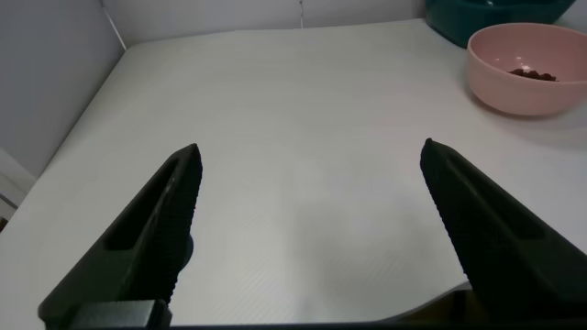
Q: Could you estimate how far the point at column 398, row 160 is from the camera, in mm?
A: roughly 340 mm
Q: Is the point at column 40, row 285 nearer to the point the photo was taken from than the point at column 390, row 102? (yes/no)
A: yes
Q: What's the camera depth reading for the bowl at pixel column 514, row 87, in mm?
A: roughly 327 mm
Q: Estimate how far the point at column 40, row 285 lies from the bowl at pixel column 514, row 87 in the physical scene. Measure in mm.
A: roughly 525 mm
